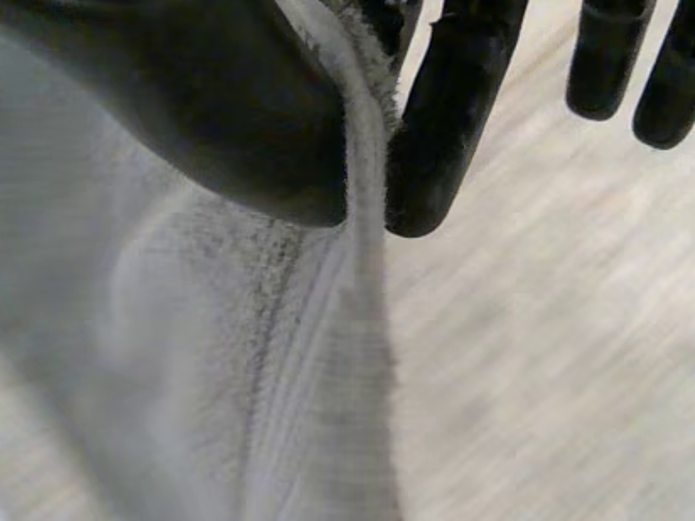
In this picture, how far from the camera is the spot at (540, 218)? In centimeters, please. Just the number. 58.1
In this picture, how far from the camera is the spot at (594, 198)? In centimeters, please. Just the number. 57.2
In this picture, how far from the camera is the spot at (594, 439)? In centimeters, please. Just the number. 51.2
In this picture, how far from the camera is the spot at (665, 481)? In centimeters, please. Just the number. 48.8
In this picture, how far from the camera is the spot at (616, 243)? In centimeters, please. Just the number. 55.6
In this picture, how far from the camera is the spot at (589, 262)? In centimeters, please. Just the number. 55.8
